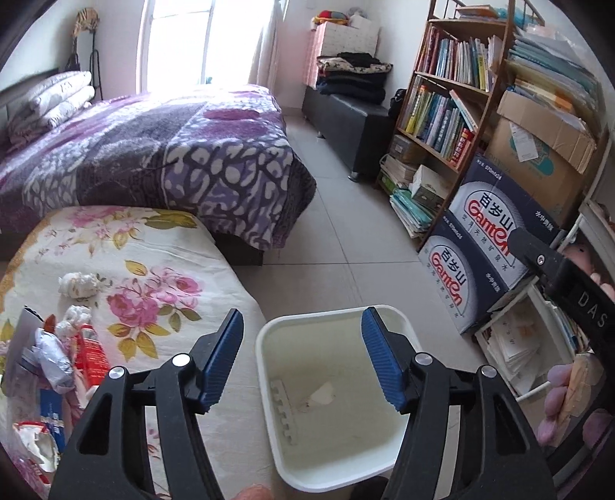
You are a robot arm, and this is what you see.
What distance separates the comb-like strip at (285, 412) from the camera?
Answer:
about 38.6 centimeters
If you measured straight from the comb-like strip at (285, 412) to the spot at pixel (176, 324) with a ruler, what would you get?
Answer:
about 27.8 centimeters
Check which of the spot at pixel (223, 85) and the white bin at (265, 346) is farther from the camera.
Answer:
the spot at pixel (223, 85)
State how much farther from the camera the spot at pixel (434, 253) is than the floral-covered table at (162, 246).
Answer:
about 43.1 centimeters
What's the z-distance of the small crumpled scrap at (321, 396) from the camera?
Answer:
about 39.6 centimeters
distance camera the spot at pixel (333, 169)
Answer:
about 129.8 centimeters
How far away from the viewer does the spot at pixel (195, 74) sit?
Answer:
about 171.7 centimeters
